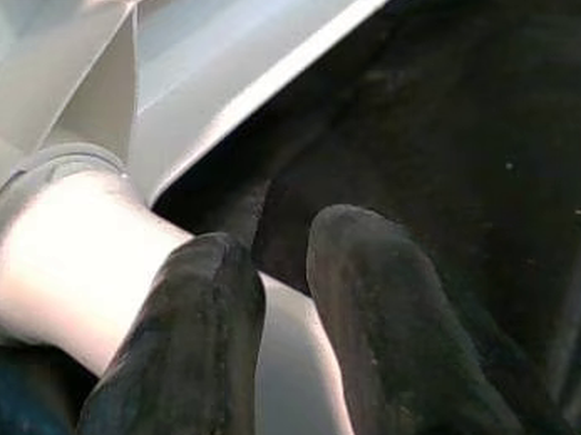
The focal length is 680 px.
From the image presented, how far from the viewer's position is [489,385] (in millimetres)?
63

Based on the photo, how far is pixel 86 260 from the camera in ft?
0.41

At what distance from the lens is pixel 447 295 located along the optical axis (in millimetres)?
75

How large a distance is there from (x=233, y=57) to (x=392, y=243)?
121 mm

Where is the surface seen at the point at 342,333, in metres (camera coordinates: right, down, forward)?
(0.006, 0.013, 0.079)

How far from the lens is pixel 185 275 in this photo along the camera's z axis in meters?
0.08

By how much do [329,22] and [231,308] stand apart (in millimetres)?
154

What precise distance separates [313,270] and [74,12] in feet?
0.26

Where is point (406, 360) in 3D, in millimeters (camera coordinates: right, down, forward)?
(11, 13, 66)

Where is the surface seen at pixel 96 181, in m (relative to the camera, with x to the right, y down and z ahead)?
(-0.040, -0.007, 0.137)

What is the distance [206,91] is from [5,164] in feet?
0.23

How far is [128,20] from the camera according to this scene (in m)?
0.14

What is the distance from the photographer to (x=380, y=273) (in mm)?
77

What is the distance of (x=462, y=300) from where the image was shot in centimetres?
7.5

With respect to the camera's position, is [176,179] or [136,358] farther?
[176,179]

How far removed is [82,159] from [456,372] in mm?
99

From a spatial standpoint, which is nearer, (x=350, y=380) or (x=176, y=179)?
(x=350, y=380)

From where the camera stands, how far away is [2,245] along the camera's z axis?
129mm

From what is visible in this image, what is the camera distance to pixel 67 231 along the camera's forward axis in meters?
0.13

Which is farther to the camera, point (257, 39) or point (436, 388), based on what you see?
point (257, 39)
